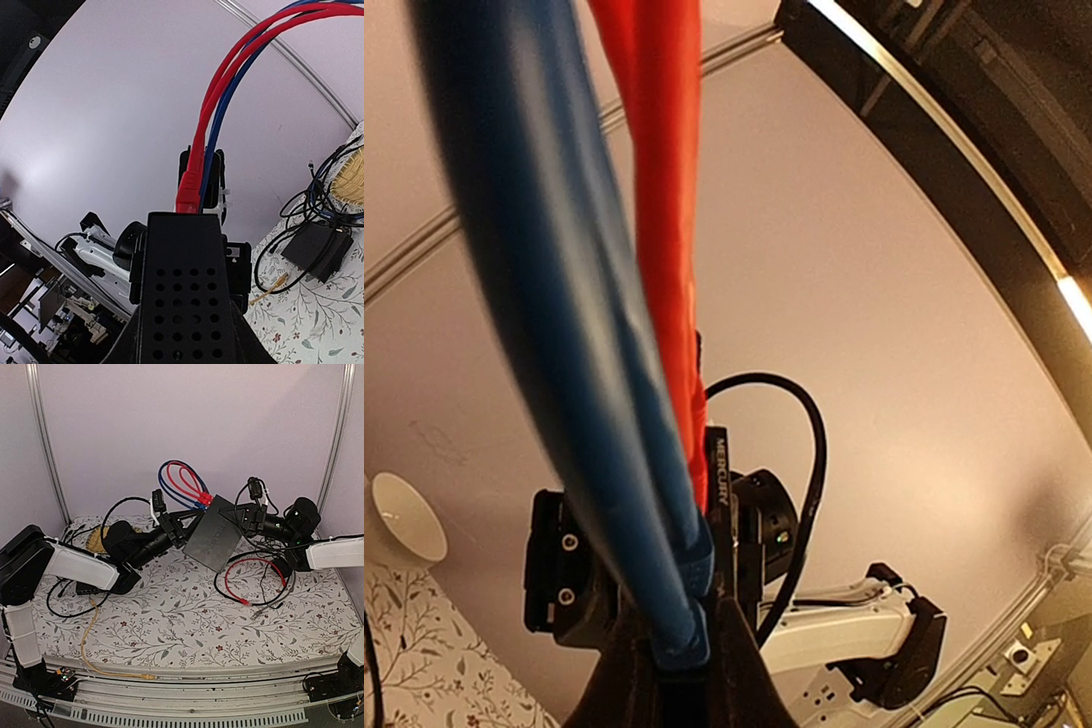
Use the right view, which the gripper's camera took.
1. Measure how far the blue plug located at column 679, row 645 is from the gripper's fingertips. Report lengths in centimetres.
~3 cm
